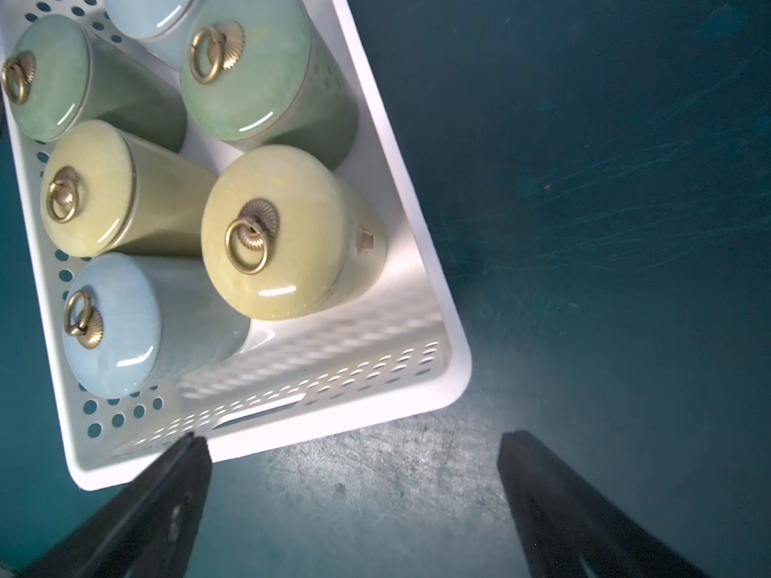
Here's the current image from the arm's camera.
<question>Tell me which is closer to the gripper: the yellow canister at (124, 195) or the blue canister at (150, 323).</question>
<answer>Nearer: the blue canister</answer>
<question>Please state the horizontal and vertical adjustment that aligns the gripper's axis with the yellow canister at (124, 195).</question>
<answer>0.126 m left, 0.045 m up</answer>
